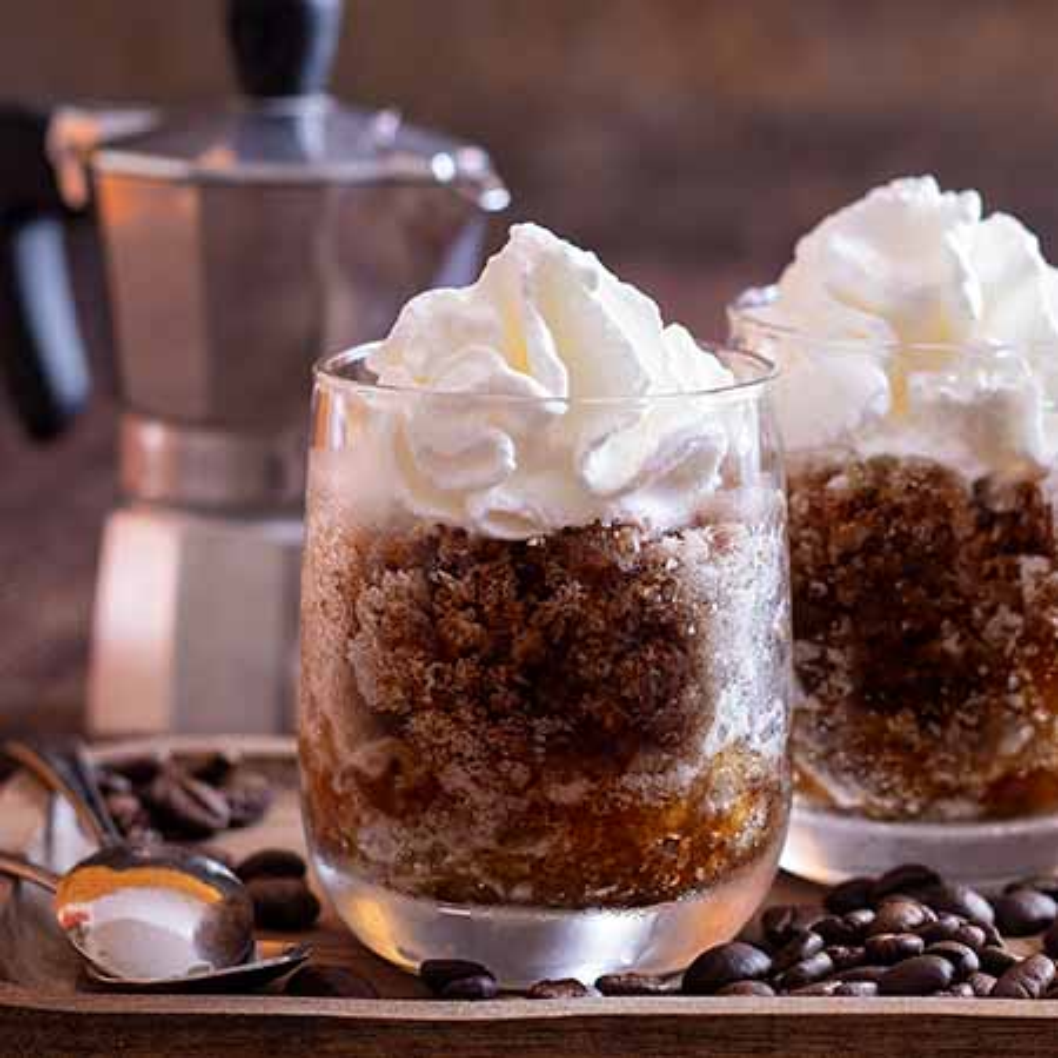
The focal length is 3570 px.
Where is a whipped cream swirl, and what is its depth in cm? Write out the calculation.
Position in the image: (546, 398)
Edge pixels: (367, 365), (734, 431)
Span in pixels = √((734 − 367)² + (431 − 365)²) = 373 px
Actual span ≈ 5.4 cm
Distance from the camera = focal length × actual span ÷ span in pixels = 3570 × 5.4 ÷ 373 = 51.7 cm
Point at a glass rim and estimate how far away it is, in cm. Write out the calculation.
Position in the image: (360, 351)
Edge pixels: (313, 379), (769, 379)
Span in pixels = 769 − 313 = 456 px
Actual span ≈ 6.9 cm
Distance from the camera = focal length × actual span ÷ span in pixels = 3570 × 6.9 ÷ 456 = 54.0 cm
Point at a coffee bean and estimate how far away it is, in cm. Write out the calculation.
Position in the image: (330, 983)
Edge pixels: (290, 979), (377, 990)
Span in pixels = √((377 − 290)² + (990 − 979)²) = 88 px
Actual span ≈ 1.3 cm
Distance from the camera = focal length × actual span ÷ span in pixels = 3570 × 1.3 ÷ 88 = 52.7 cm
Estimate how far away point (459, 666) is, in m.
0.514
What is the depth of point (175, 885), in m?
0.552
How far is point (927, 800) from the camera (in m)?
0.573
